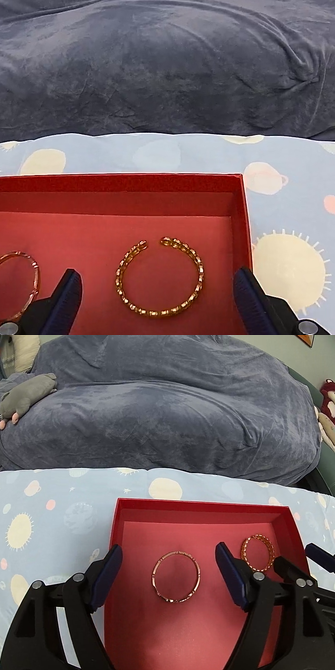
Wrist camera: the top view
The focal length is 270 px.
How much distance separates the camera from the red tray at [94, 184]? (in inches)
Roughly 7.3 inches.

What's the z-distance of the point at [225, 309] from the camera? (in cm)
Close to 15.7 centimeters.

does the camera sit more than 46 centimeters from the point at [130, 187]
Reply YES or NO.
NO

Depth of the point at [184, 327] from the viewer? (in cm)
Approximately 15.2 centimeters.

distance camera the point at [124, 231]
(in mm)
203 millimeters or so.

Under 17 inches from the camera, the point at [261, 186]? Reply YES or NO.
YES

